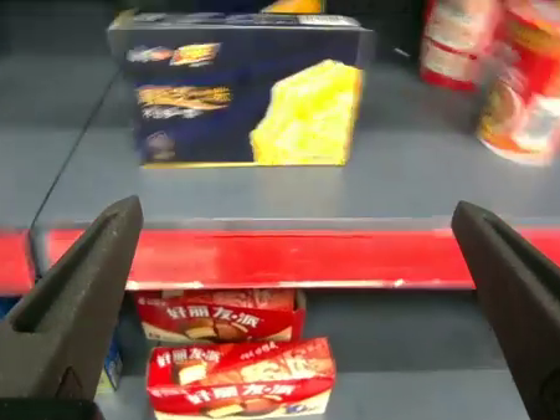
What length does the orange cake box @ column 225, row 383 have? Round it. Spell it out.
twenty-four centimetres

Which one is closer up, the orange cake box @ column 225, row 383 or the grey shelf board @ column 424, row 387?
the orange cake box

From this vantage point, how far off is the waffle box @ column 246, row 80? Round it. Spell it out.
thirty centimetres

